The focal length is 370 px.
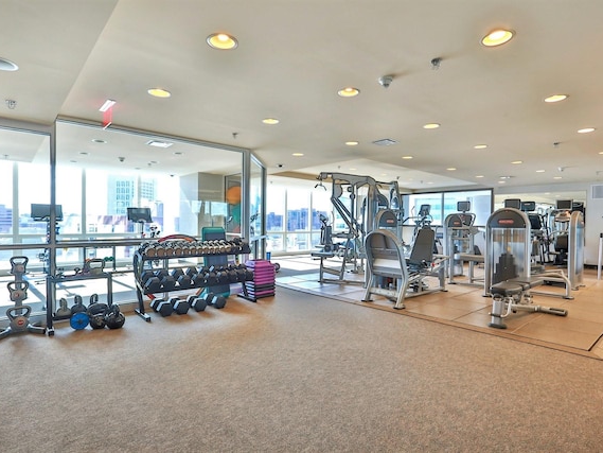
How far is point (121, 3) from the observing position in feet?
6.90

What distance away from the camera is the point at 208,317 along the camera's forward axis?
15.1 ft

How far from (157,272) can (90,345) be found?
4.69 ft

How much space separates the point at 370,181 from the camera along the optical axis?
22.6ft

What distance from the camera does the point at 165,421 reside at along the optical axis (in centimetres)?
221

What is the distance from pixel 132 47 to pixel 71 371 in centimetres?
248

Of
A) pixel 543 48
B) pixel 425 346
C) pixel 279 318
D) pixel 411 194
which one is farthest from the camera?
pixel 411 194

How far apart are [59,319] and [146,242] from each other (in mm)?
1320

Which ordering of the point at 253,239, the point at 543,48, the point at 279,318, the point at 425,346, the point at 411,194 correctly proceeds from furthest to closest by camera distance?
1. the point at 411,194
2. the point at 253,239
3. the point at 279,318
4. the point at 425,346
5. the point at 543,48

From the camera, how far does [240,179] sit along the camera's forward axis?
6432mm

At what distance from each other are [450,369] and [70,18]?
3.44 m

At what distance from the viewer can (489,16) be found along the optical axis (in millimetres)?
2189

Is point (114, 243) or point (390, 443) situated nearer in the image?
point (390, 443)

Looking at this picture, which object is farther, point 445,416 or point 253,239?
point 253,239

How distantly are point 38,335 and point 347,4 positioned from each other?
13.7 feet

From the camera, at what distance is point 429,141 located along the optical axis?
5.52 m

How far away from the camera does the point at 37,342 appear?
3.66 meters

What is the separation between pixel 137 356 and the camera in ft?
10.7

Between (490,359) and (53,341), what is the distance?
409 cm

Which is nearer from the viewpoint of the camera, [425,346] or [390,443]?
[390,443]

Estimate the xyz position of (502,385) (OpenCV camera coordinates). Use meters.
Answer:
(1.46, 1.15, 2.67)

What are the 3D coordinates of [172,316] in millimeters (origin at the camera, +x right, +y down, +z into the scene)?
(-1603, 1119, 4647)

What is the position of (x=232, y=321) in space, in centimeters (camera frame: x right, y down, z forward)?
(-81, 112, 440)
